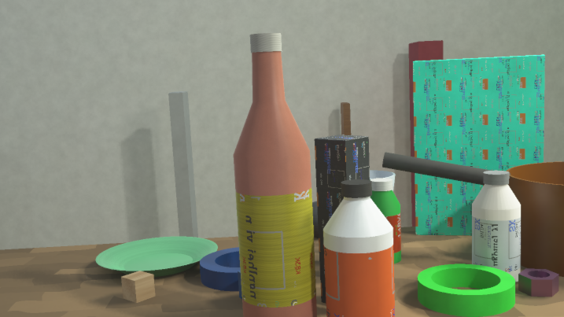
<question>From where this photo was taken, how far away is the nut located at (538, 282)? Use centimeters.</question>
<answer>69 cm</answer>
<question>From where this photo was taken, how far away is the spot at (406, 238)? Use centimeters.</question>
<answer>96 cm</answer>
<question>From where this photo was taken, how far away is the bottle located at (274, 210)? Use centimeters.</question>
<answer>59 cm</answer>
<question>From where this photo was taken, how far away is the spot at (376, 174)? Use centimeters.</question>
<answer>102 cm</answer>
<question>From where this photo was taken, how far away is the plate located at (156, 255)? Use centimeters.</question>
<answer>93 cm</answer>
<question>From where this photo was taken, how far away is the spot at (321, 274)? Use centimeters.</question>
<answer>71 cm</answer>
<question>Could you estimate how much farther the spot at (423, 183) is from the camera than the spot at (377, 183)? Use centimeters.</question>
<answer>13 cm</answer>
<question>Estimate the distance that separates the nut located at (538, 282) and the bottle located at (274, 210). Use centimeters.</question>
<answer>33 cm</answer>
